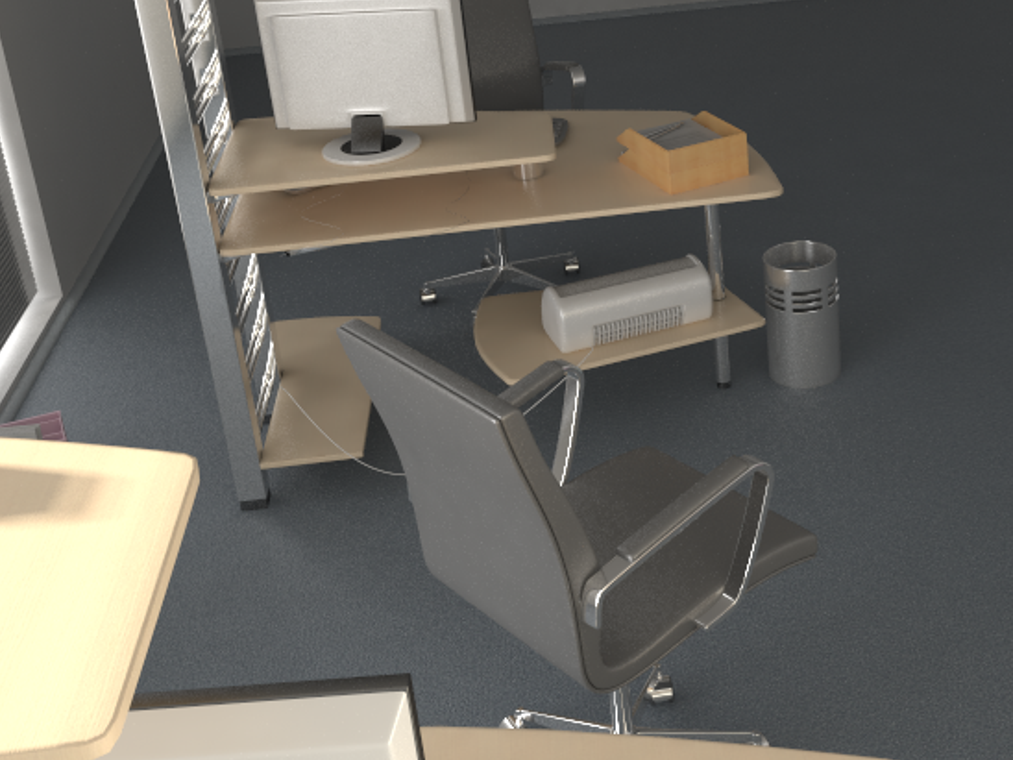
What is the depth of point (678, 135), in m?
4.253
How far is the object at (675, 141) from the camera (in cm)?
425.0
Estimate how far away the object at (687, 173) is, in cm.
427.2
